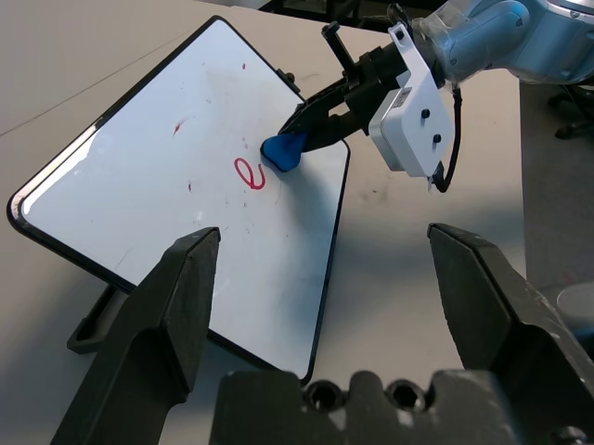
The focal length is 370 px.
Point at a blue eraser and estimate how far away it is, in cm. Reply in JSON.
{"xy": [281, 148], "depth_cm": 33.0}
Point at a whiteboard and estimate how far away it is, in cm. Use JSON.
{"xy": [158, 173], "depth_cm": 24.3}
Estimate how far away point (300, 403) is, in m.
0.059
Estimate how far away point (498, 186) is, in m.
0.422
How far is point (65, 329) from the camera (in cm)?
26.5
